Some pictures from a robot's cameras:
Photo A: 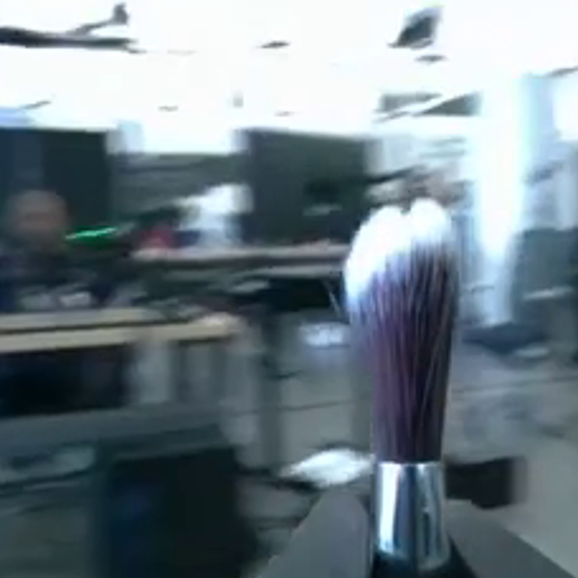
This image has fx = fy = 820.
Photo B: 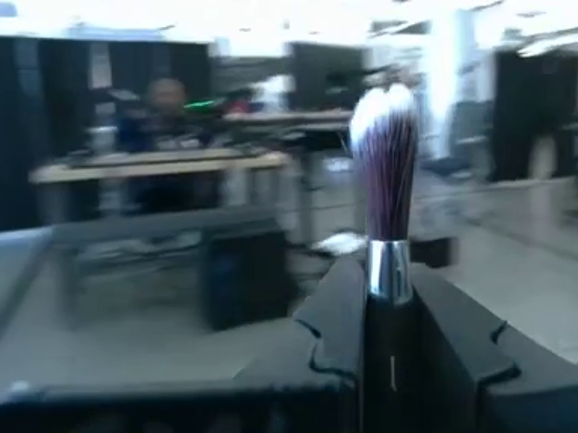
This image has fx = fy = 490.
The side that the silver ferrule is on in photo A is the right.
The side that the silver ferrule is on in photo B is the right.
